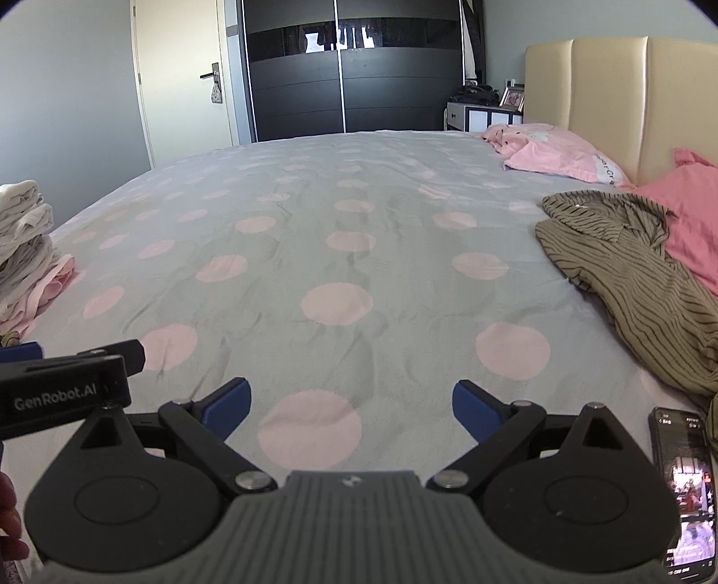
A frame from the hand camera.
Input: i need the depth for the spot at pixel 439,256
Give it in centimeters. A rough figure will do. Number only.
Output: 41
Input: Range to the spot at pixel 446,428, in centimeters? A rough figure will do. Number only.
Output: 21
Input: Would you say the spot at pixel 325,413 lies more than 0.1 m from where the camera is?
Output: Yes
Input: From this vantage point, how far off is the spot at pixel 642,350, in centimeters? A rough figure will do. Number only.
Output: 23
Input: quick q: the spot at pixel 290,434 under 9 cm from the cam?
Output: No
